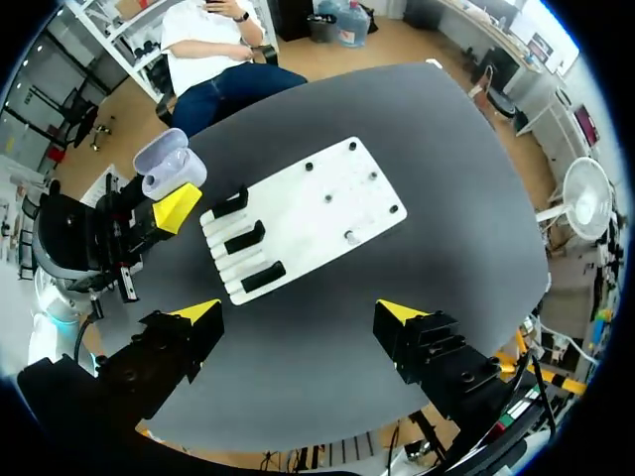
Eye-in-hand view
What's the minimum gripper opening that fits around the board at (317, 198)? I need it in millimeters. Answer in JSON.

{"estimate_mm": 160}

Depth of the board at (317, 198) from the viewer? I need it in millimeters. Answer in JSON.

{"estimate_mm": 311}

